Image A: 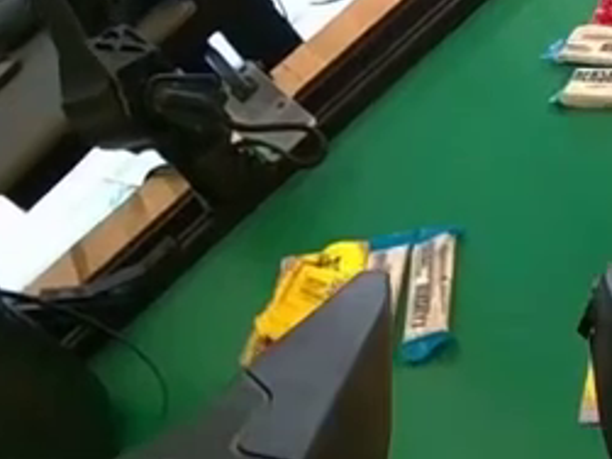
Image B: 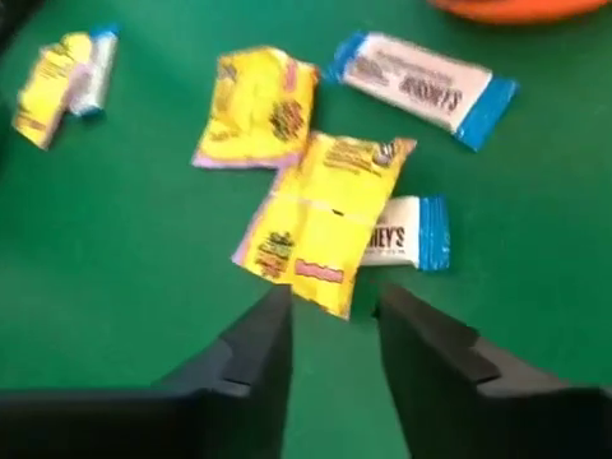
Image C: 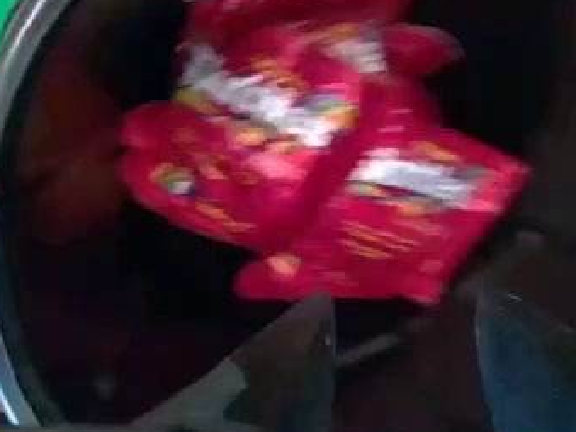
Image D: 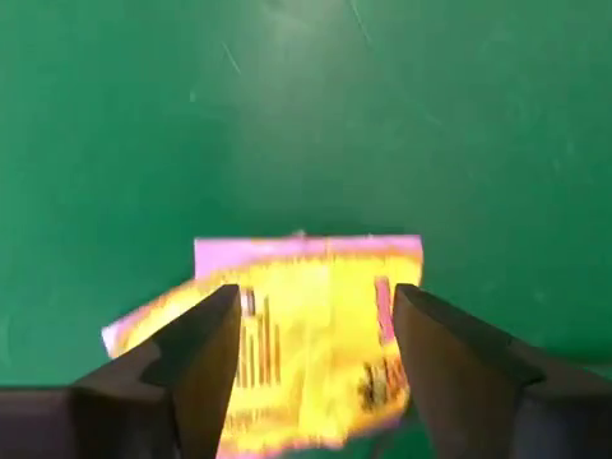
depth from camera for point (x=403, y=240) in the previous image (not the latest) Roughly 19.7cm from the viewpoint.
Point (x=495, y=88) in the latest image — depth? 15.7cm.
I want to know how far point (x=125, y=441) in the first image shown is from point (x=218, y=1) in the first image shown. roughly 56.1cm
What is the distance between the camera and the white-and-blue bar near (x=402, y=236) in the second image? The camera is 18.0cm from the white-and-blue bar near (x=402, y=236) in the second image.
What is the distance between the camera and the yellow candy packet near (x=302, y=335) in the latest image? It's about 14.0cm away.
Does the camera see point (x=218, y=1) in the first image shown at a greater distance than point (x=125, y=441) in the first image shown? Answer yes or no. yes
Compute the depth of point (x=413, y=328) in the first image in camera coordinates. 46.0cm, roughly.
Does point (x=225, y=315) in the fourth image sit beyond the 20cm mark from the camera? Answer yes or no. no
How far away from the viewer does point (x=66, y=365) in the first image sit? It's roughly 55.7cm from the lens.
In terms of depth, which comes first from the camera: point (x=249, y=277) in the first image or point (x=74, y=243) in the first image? Point (x=249, y=277) in the first image is closer to the camera.
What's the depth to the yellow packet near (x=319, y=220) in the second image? It's roughly 19.0cm from the lens.
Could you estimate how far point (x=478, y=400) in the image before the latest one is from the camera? I'd estimate 18.3cm.
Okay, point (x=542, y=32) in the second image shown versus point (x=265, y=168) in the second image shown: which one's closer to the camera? point (x=542, y=32) in the second image shown
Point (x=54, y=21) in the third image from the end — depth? Looks like 42.3cm.
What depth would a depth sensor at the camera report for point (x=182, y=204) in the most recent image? Its depth is about 13.9cm.
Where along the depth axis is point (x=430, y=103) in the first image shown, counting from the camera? Roughly 60.6cm.
